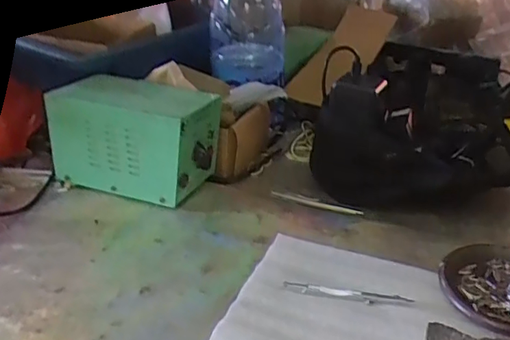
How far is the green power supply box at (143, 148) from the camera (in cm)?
59.5
